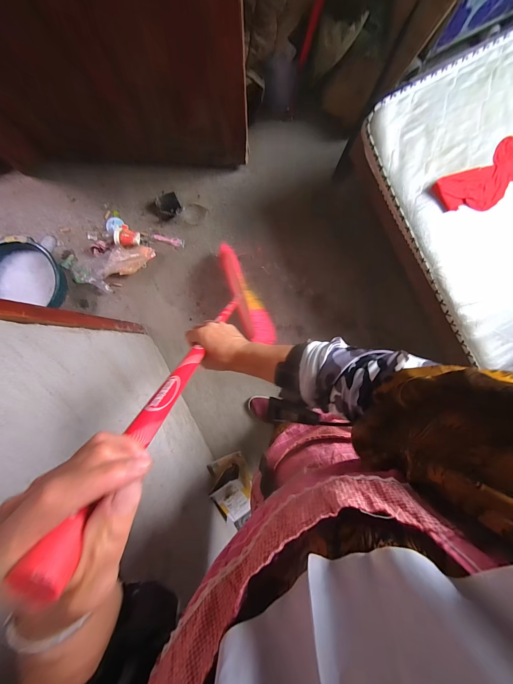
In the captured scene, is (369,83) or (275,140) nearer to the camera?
(369,83)

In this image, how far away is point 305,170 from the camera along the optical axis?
1109 mm

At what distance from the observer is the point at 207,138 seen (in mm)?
954

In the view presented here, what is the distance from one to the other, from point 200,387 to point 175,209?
0.713m

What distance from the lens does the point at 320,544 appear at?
156 mm

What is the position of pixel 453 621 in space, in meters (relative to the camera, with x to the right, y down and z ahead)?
(0.072, 0.102, 0.100)

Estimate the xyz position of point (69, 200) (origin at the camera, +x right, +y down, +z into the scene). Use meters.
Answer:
(-0.727, -0.548, 1.060)

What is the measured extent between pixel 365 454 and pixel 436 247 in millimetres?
789

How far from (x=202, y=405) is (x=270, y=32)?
1226 millimetres

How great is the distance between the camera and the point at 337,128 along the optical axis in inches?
42.90

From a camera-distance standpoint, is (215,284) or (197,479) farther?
(215,284)

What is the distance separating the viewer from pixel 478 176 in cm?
78.1

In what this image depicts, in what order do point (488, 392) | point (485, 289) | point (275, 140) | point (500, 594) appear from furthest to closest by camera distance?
point (275, 140) → point (485, 289) → point (488, 392) → point (500, 594)

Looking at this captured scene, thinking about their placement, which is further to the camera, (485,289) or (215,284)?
(215,284)

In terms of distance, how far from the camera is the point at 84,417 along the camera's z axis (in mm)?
552

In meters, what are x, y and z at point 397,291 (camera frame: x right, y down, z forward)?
(0.561, -0.202, 1.084)

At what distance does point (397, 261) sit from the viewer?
41.70 inches

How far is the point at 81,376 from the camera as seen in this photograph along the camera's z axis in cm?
59.3

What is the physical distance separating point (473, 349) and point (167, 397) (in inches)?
35.95

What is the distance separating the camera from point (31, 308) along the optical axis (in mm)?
527

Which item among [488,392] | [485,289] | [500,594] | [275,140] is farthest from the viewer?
[275,140]

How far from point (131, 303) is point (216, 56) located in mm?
811

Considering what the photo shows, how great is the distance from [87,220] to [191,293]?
0.491 metres
